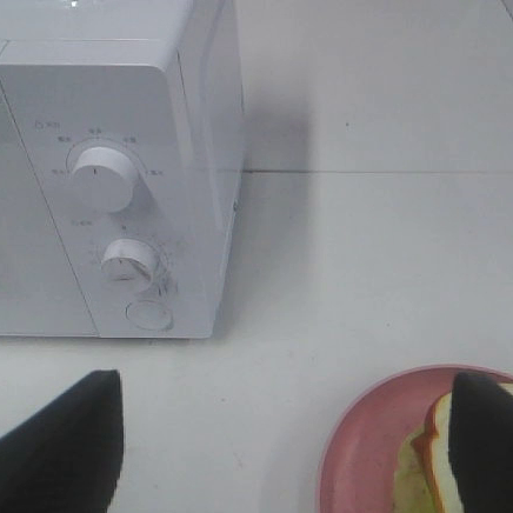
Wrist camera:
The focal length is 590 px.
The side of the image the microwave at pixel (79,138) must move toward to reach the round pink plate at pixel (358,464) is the right.
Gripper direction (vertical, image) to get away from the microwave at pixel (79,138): down.
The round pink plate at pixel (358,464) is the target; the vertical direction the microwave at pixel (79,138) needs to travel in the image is down.
